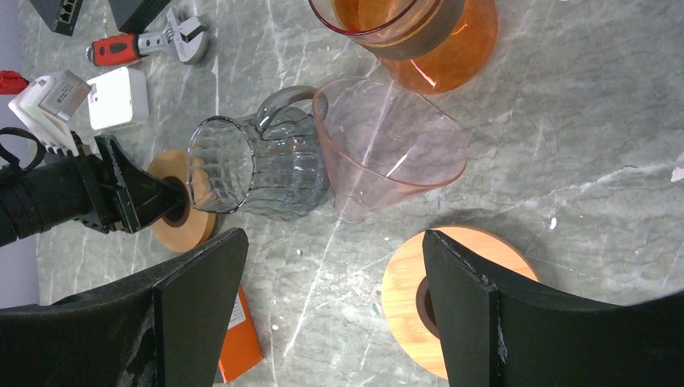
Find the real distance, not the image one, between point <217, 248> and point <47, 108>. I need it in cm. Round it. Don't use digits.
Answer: Thirty centimetres
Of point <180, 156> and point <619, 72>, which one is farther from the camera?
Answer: Point <180, 156>
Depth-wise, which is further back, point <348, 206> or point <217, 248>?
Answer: Point <348, 206>
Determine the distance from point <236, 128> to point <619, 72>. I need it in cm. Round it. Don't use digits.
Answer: Twenty-six centimetres
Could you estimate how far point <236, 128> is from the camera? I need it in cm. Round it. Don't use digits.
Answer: Twenty-six centimetres
